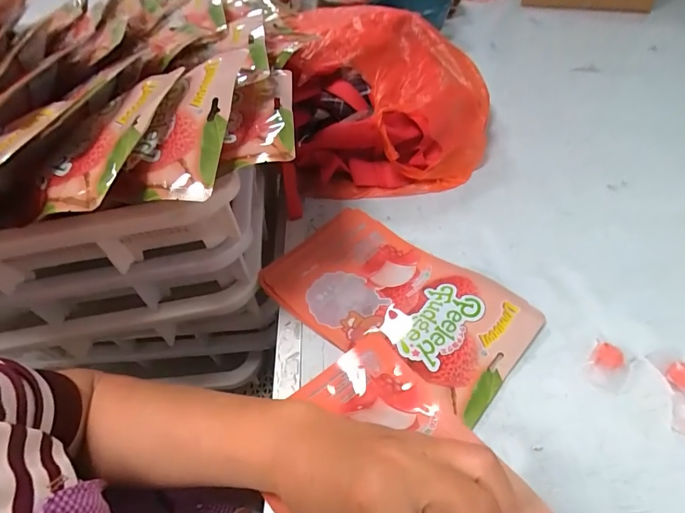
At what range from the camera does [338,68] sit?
20.67 inches

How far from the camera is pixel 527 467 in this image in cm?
30.2

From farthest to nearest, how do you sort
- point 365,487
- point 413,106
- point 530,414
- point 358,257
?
point 413,106 → point 358,257 → point 530,414 → point 365,487

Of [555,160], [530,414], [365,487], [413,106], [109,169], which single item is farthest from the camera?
[555,160]

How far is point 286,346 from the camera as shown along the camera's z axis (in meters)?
0.39

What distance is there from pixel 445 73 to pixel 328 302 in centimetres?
35.7

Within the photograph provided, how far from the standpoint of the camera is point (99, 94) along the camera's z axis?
350mm

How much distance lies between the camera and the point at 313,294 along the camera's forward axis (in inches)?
16.57

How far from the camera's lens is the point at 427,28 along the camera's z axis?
54.7 cm

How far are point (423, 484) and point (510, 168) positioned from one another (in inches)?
19.02

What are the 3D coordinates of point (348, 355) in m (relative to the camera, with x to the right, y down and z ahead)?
(0.006, 0.091, 0.364)

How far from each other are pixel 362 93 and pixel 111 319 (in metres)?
0.41

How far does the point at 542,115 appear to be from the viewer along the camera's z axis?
66.6cm

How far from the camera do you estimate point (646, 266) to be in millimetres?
437

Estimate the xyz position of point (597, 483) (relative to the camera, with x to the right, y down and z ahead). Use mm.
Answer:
(187, 167, 289)

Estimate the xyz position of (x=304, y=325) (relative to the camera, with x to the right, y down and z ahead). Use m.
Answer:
(-0.039, 0.071, 0.406)

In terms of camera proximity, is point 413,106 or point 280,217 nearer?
point 413,106

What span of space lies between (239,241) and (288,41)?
0.22m

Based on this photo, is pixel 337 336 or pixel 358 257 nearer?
pixel 337 336

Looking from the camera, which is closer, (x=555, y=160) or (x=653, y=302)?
(x=653, y=302)

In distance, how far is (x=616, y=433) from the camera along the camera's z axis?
31.4 cm

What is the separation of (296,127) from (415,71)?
18.4 cm

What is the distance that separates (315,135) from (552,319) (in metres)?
0.35
